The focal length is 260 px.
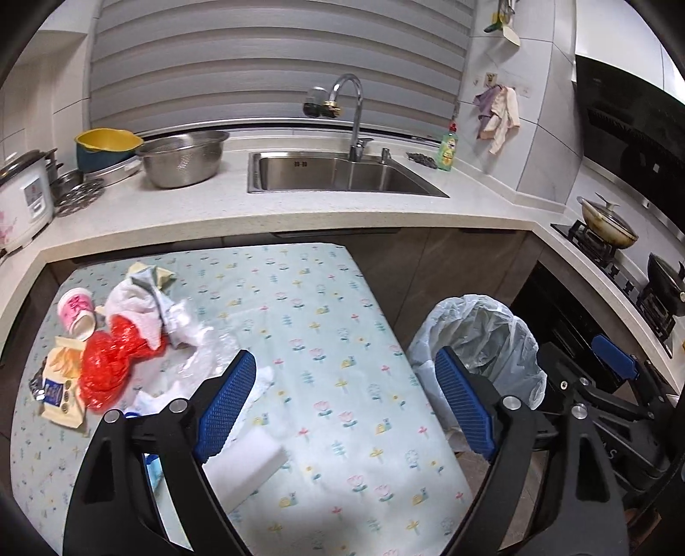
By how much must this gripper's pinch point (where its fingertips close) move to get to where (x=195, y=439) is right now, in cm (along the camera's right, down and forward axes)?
(-4.8, 1.7, -6.7)

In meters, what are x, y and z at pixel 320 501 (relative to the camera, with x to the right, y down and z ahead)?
(-0.023, 0.221, 0.190)

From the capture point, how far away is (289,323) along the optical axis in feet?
1.215

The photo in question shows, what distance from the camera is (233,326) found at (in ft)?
1.144

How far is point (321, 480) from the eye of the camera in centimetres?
20.9

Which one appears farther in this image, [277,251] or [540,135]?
[540,135]

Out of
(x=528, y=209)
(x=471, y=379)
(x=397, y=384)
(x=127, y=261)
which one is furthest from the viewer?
(x=528, y=209)

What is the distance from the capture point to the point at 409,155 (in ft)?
3.472

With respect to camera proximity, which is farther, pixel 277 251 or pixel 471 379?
pixel 277 251

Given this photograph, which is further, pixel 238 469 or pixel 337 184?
pixel 337 184

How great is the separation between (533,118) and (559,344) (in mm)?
867

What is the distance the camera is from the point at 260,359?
1.039 ft

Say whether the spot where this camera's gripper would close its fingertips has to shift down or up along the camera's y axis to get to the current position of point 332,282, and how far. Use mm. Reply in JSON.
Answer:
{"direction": "up", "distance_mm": 27}

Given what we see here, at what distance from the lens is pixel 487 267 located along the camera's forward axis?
877mm

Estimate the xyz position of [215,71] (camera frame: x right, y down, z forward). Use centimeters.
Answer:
(-46.7, -75.5, 65.8)

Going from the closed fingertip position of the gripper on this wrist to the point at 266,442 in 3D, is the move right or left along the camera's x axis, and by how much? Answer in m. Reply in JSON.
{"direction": "left", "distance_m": 0.062}

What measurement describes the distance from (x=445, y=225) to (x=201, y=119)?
0.939 meters

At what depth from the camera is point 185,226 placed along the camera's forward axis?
43.4 cm

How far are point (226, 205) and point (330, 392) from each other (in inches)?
16.50

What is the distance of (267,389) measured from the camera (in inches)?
11.19

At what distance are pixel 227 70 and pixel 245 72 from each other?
2.78 inches

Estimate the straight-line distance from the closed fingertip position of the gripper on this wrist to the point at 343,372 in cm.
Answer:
20.7

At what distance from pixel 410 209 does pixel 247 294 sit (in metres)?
0.413

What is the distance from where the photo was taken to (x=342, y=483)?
208mm

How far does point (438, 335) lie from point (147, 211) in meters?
0.654

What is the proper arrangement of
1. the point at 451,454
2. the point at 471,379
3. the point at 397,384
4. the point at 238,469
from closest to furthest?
the point at 471,379, the point at 238,469, the point at 451,454, the point at 397,384

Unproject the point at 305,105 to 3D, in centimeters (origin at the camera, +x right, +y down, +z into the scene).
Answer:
(-11.1, -50.1, 64.6)
